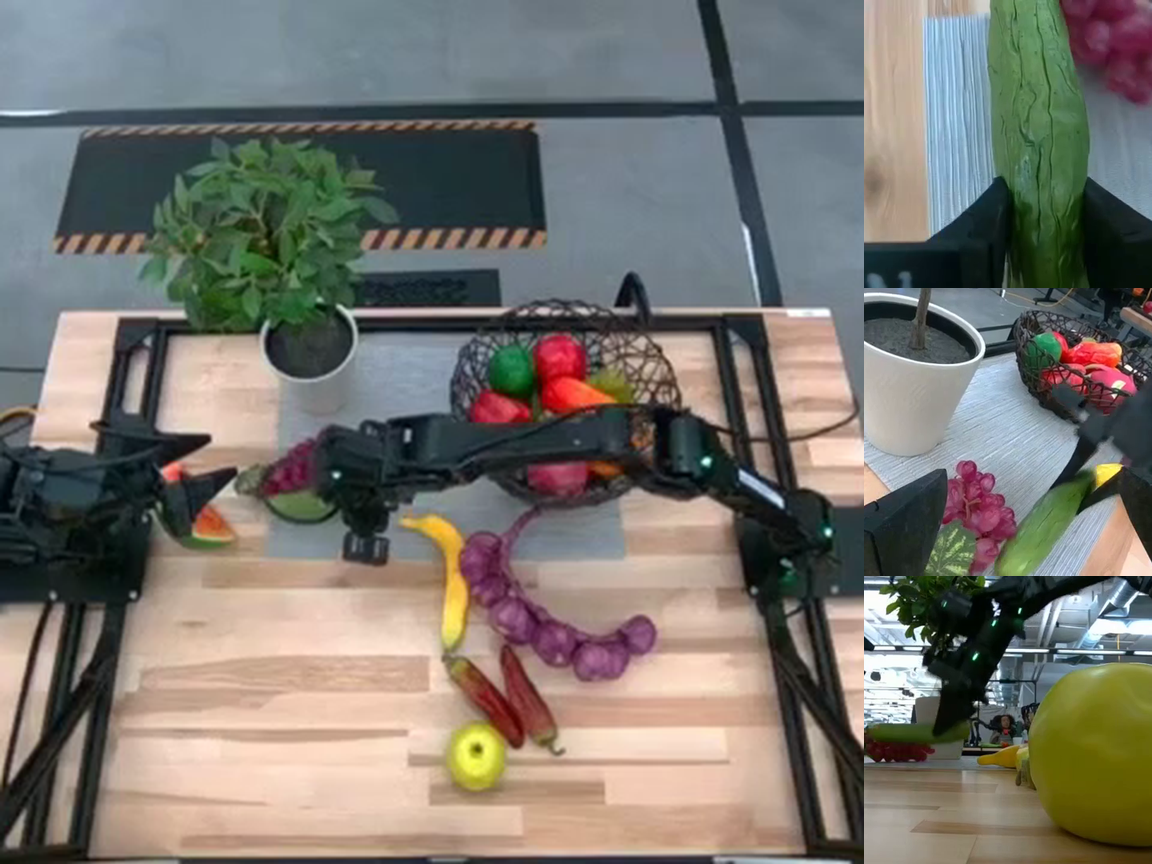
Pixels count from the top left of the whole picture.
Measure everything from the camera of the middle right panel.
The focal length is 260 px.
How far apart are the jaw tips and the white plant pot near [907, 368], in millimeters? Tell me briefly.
152 mm in a straight line.
